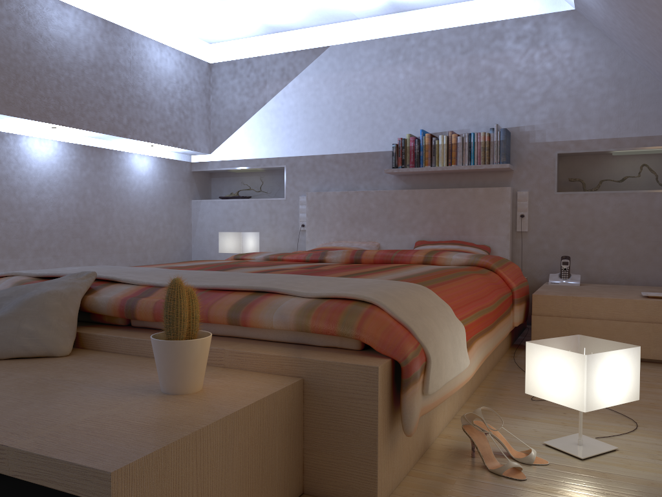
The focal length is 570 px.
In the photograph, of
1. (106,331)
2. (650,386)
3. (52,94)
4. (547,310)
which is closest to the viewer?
(106,331)

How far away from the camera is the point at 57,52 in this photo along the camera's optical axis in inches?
151

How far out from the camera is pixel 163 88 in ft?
15.5

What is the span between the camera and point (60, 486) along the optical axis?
0.96 meters

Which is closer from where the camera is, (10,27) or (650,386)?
(650,386)

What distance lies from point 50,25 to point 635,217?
4.07 metres

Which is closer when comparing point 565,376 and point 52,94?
point 565,376

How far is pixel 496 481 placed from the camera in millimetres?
1578

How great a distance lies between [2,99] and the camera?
3.48 m

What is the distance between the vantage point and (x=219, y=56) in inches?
206

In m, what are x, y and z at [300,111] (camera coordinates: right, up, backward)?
(-0.26, 1.17, -4.89)

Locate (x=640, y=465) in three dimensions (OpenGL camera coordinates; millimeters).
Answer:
(914, -639, -1690)

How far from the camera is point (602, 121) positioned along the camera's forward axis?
12.8ft

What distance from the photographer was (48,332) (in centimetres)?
173

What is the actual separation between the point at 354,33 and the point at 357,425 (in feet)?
12.8

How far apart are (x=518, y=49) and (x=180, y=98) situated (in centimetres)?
276

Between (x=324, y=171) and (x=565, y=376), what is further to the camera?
(x=324, y=171)

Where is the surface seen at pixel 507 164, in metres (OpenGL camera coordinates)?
(1.21, 0.58, -3.95)

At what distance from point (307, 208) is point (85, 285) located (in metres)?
2.94

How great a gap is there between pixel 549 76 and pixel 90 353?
3.56m

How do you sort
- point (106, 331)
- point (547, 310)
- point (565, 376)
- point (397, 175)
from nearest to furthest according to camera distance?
point (565, 376) → point (106, 331) → point (547, 310) → point (397, 175)

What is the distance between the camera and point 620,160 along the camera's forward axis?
4122 millimetres

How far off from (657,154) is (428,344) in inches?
130
